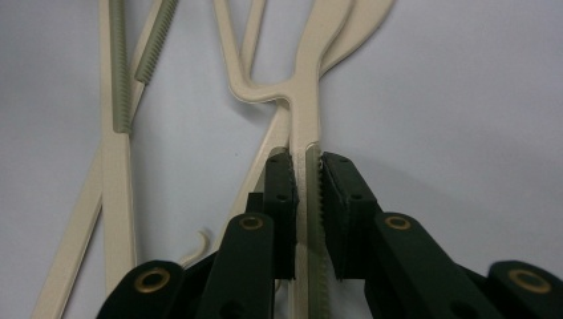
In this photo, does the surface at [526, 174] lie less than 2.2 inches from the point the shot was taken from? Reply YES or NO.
NO
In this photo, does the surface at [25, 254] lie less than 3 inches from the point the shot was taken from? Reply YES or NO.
NO
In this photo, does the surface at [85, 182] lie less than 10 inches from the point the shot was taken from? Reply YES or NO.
YES
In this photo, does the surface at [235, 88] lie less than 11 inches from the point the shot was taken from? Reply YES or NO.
YES
